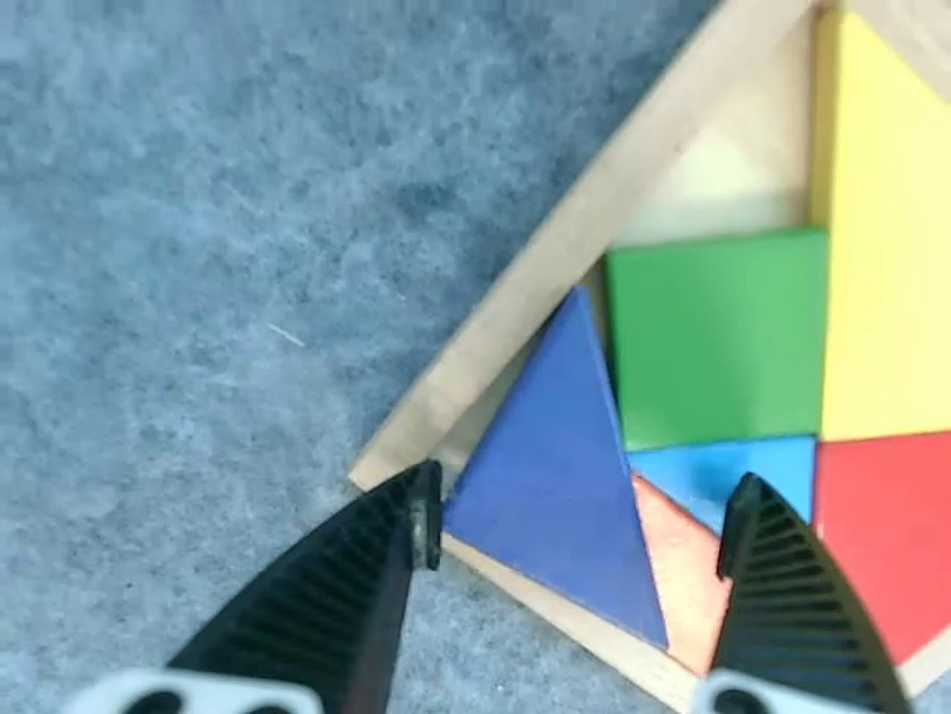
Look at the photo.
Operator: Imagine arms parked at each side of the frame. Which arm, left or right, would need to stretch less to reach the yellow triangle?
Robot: right
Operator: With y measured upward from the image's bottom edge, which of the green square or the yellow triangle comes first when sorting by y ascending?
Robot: the green square
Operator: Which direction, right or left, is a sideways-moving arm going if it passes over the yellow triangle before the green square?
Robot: left
